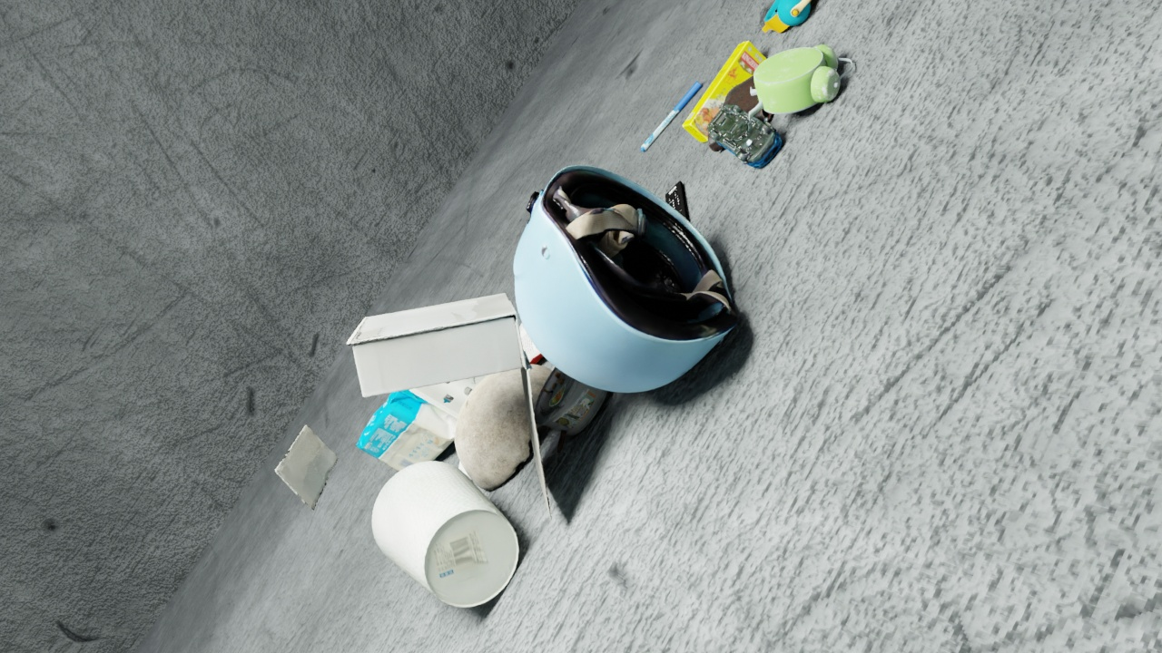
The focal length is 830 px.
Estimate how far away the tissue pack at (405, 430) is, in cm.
128.8
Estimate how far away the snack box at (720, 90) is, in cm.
117.4
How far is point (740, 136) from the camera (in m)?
0.983
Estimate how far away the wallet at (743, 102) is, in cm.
109.3
